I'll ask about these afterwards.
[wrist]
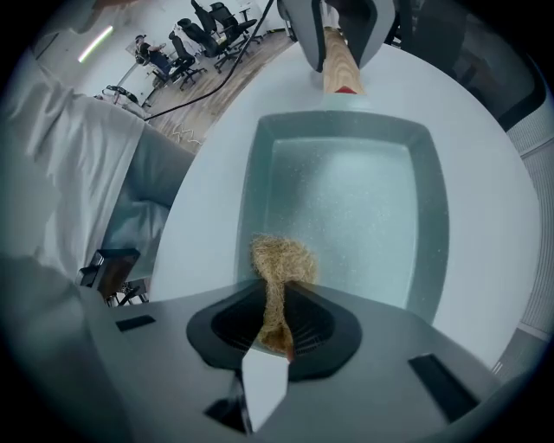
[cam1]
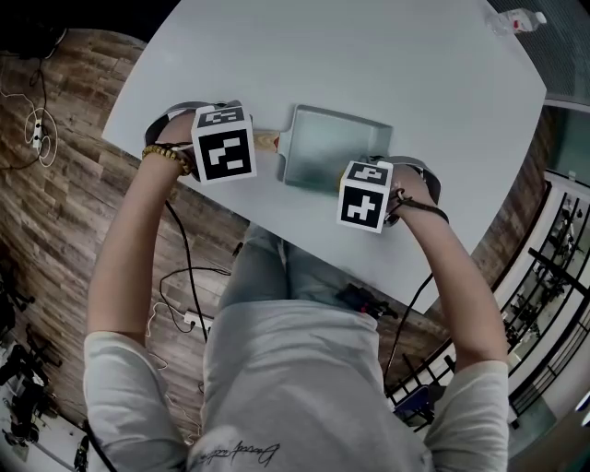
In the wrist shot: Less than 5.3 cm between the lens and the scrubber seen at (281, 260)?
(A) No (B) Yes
(A)
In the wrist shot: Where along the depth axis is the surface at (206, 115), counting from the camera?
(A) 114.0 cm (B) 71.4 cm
(A)
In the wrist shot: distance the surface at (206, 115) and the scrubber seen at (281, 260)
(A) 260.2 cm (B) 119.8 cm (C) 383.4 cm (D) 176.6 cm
(D)
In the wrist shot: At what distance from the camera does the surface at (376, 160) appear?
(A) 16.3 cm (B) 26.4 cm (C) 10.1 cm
(C)
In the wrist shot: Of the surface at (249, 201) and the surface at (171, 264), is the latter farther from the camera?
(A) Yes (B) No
(A)
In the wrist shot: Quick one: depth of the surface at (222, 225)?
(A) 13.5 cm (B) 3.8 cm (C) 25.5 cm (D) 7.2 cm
(A)
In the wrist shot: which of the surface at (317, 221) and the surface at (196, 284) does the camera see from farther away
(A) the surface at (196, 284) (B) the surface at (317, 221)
(A)
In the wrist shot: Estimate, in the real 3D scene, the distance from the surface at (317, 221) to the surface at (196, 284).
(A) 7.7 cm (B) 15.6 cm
(B)
